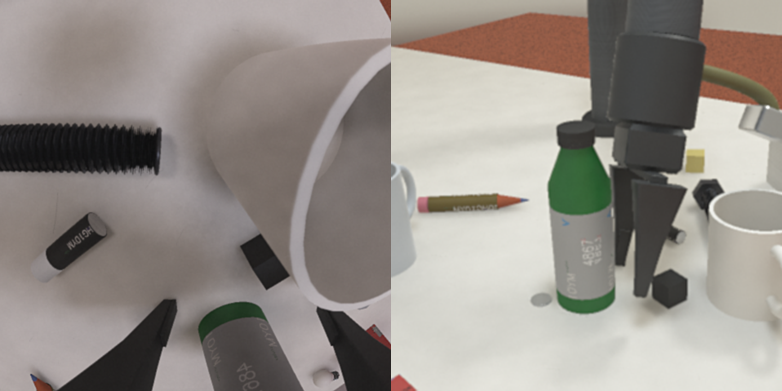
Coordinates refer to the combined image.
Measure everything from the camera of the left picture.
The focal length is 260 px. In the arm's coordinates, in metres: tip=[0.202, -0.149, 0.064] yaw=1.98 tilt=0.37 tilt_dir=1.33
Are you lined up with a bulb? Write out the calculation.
Bulb: pixel (324, 378)
Where the gripper would land: (239, 290)
Error right in the image ~ 0.115 m
Error up in the image ~ -0.197 m
Image right, in the arm's axes = (cos(yaw), sin(yaw)) = (cos(1.98), sin(1.98)) = (-0.398, 0.917)
Image up, in the arm's axes = (-sin(yaw), cos(yaw)) = (-0.917, -0.398)
Move = error right * image right + error up * image up = 0.115 * (-0.398, 0.917) + (-0.197) * (-0.917, -0.398) = (0.135, 0.184) m
Goal = tip + move = (0.202, -0.149) + (0.135, 0.184) = (0.337, 0.035) m
Length of the move = sqrt(0.135**2 + 0.184**2) = 0.228 m
Lined up (within 0.02 m)? 0.228 >= 0.02, so no
